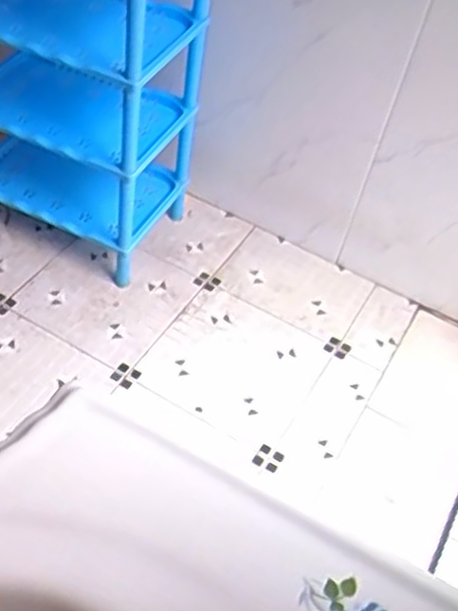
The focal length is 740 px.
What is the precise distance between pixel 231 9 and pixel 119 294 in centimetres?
59.7

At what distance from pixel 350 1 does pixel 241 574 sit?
1005 millimetres

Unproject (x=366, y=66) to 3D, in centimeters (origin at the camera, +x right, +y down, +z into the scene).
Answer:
(22.7, -39.5, 122.5)

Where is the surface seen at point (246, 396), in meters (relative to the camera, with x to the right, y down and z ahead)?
(0.030, 0.164, 1.360)

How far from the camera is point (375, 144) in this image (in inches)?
53.72

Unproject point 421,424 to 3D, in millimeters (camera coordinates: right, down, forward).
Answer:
(342, 211, 1360)

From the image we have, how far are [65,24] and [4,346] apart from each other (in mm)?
602

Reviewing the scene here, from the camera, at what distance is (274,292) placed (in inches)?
60.36

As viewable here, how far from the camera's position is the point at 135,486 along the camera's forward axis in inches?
15.73

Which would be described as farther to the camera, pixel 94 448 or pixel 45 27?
pixel 45 27

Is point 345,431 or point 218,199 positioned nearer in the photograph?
point 345,431

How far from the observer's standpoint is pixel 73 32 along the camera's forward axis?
1.27 meters

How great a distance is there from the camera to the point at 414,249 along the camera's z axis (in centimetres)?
147.3

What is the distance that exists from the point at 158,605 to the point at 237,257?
1.26 meters

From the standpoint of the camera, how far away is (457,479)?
1.30 metres

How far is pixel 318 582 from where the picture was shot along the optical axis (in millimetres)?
376

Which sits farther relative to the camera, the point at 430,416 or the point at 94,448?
the point at 430,416

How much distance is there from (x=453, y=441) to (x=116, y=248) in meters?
0.71

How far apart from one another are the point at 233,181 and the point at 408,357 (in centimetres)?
53.1

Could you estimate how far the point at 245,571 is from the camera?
0.38 metres

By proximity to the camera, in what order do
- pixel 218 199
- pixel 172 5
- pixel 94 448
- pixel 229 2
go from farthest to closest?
pixel 218 199 → pixel 229 2 → pixel 172 5 → pixel 94 448

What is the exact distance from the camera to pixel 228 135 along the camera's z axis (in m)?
1.58

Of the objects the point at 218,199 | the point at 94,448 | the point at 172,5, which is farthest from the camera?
the point at 218,199
